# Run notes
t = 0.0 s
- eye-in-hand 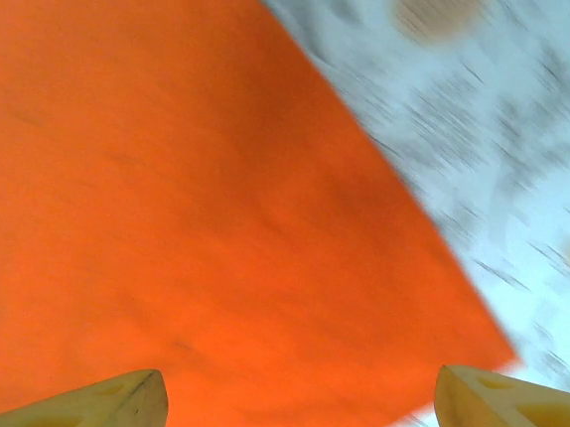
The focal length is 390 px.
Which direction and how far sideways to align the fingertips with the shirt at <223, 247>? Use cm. left by 3.9
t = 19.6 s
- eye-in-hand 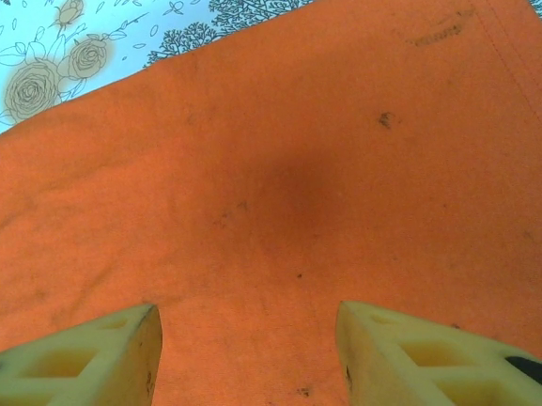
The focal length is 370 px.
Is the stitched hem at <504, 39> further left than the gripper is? nope
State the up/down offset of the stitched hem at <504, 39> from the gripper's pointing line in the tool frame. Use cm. up by 6.0
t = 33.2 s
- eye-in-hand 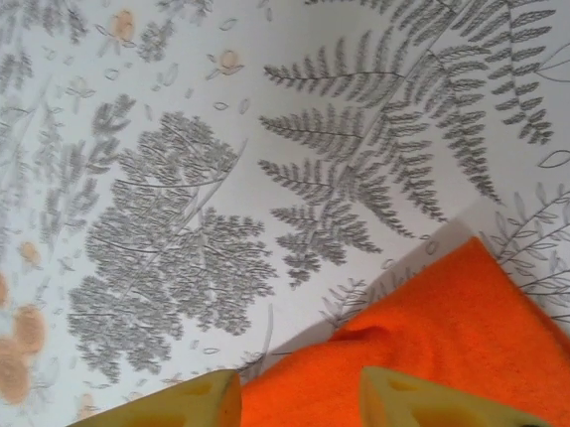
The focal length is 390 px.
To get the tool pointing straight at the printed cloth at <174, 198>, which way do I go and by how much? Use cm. left by 5.8, up by 1.1
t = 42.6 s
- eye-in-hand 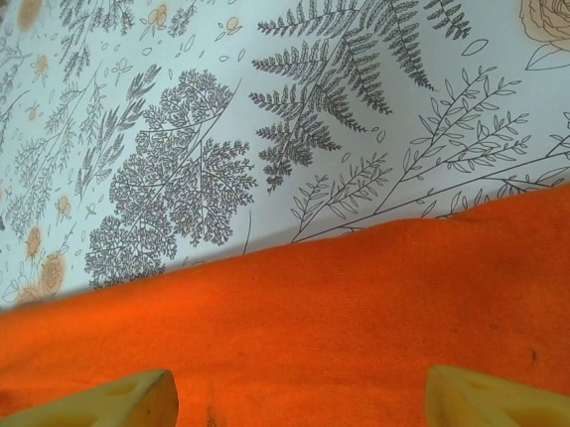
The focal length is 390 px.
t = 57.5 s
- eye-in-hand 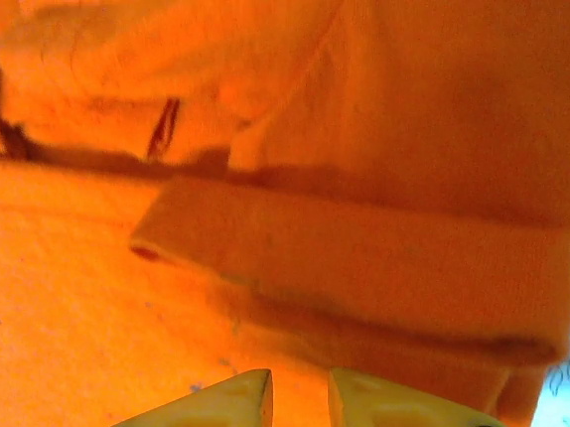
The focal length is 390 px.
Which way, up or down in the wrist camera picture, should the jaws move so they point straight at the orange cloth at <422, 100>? up
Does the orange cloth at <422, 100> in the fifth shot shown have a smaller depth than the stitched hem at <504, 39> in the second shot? yep
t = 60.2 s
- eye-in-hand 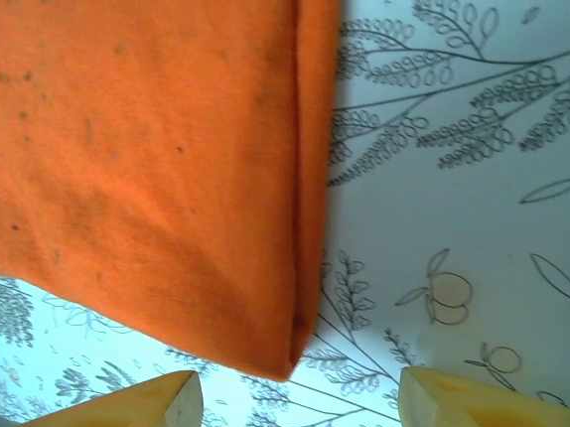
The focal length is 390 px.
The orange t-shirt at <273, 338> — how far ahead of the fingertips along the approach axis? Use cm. 1.7
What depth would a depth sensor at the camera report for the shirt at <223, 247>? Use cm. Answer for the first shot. 20.7
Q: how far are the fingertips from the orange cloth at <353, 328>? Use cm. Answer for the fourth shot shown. 6.6
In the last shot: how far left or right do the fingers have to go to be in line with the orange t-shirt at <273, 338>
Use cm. left by 0.7
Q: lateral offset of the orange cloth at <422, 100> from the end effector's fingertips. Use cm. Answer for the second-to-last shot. right by 2.6
